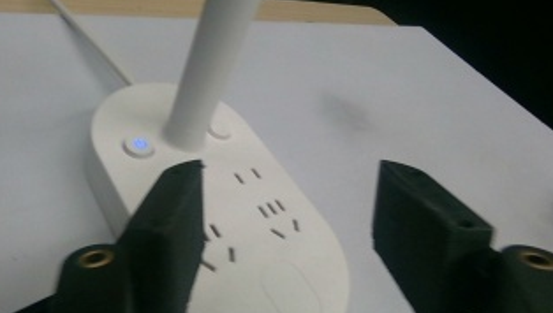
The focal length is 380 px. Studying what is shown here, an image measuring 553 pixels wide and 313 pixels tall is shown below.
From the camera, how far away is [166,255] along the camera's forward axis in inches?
2.74

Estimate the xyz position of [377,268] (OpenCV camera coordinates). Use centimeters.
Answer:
(6.7, 7.4, 25.5)

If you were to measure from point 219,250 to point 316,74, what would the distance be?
0.269 metres

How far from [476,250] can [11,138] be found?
23.0 cm

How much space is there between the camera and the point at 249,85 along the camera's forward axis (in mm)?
340

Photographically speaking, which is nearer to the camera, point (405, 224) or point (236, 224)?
point (405, 224)

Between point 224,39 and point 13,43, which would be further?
point 13,43

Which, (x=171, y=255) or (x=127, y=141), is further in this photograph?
(x=127, y=141)

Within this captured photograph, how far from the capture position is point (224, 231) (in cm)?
18.5

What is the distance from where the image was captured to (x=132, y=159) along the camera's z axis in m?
0.192

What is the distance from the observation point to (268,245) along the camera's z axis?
19.0 centimetres

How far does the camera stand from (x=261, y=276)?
6.94 inches

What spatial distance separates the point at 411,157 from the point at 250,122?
16.4cm

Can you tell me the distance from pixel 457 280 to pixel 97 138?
17.6 centimetres

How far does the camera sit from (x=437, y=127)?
0.436 meters

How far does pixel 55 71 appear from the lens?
0.832ft

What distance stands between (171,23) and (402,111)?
25.7 centimetres

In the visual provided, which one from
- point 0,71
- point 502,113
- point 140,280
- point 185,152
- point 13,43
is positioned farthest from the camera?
point 502,113

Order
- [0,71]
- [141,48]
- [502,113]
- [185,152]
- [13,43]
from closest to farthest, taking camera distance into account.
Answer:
[185,152]
[0,71]
[13,43]
[141,48]
[502,113]

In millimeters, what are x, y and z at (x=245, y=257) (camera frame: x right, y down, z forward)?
(-15, 48, 180)

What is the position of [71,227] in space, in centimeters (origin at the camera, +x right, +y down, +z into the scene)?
(-10.3, 3.6, 18.6)

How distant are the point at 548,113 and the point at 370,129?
864 mm

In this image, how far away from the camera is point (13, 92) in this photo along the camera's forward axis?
227mm
